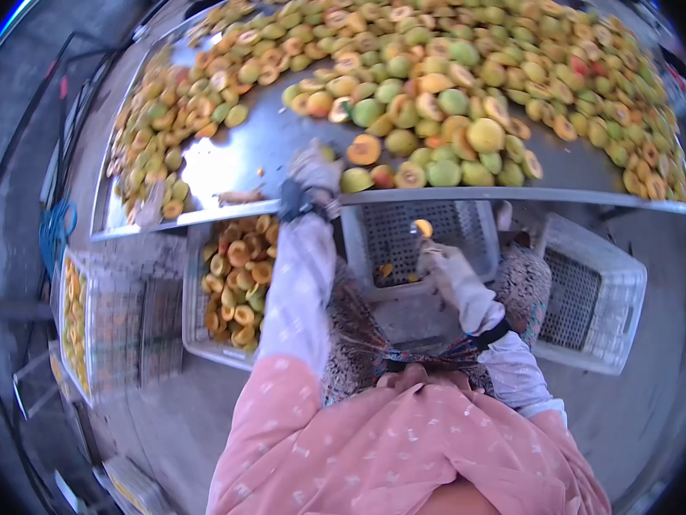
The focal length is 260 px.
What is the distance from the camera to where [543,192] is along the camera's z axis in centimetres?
37.4

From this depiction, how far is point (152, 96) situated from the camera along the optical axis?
557 millimetres

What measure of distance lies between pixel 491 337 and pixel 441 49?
1.969 feet

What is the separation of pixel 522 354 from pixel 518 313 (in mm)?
103

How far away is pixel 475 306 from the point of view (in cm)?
30.9

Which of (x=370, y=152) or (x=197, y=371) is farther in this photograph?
(x=197, y=371)

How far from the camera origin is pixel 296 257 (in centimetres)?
34.2

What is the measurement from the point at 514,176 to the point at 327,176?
1.150 feet

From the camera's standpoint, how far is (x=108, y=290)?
0.575m

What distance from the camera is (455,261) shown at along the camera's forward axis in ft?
1.138

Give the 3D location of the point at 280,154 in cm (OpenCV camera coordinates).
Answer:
(-13.7, -22.7, 54.1)

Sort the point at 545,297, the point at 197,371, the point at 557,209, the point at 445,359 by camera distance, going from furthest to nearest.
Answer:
the point at 197,371, the point at 557,209, the point at 445,359, the point at 545,297

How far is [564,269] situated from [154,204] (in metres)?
1.277

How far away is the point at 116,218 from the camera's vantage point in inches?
26.15

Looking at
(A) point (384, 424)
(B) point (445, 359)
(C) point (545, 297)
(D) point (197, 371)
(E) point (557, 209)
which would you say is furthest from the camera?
(D) point (197, 371)

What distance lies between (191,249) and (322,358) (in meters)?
0.637

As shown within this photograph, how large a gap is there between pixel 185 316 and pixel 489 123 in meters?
0.922

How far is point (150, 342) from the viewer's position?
0.776 metres

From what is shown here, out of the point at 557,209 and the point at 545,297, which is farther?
the point at 557,209

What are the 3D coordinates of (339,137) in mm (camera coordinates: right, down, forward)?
(-7, -265, 541)

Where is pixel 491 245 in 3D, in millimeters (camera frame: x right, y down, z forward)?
(351, -27, 552)

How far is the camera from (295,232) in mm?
352

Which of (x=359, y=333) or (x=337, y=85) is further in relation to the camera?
(x=337, y=85)
